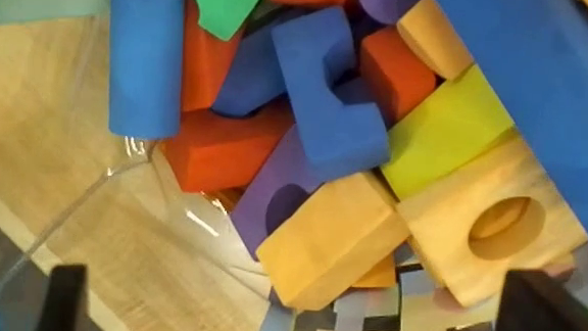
### Distance, the holed block at <453, 254> to the spot at <402, 14>? A rough figure will do.
12 cm.

### Estimate depth: the orange block at <334, 238>. A rough figure will do.
40 cm.

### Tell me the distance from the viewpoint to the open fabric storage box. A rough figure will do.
This photo doesn't show any open fabric storage box.

### Locate the blue cylinder with one point.
<146, 60>

